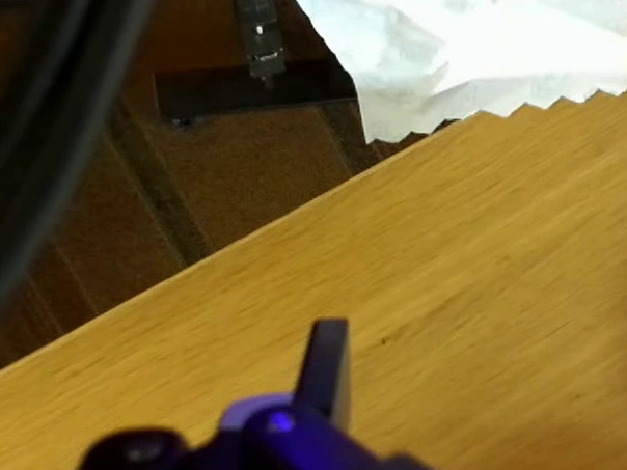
Query: The spot at pixel (110, 359) is how far from the camera? (Unit: centimeters) Round it.
Result: about 52 centimetres
Query: Tell which is farther away: the spot at pixel (520, 466) or the spot at pixel (268, 213).
Result: the spot at pixel (268, 213)
Query: whats closer to the camera the spot at pixel (147, 197) or the spot at pixel (318, 282)
Result: the spot at pixel (318, 282)
Query: I'm wondering how far the spot at pixel (318, 282) is from the spot at pixel (206, 7). (Unit: centimeters) Round it.
Result: about 94 centimetres
Query: What's the distance from my viewpoint to the spot at pixel (206, 7)? (Unit: centimeters) Round it.
Result: about 134 centimetres
Query: What's the z-distance of the spot at pixel (163, 267) from the camera? (Unit: centimeters) Round it.
Result: about 134 centimetres
